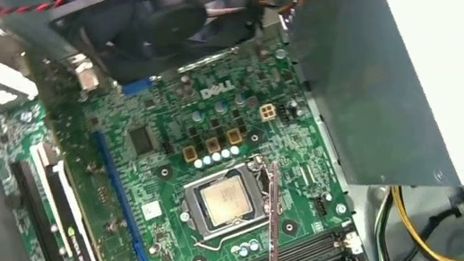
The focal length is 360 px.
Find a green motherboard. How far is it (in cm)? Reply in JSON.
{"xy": [144, 178], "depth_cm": 27.6}
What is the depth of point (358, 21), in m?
0.173
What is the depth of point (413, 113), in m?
0.156
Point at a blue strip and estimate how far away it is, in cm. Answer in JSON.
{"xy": [98, 137], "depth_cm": 26.8}
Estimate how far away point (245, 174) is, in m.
0.274
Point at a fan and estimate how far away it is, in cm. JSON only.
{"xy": [152, 17], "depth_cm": 16.9}
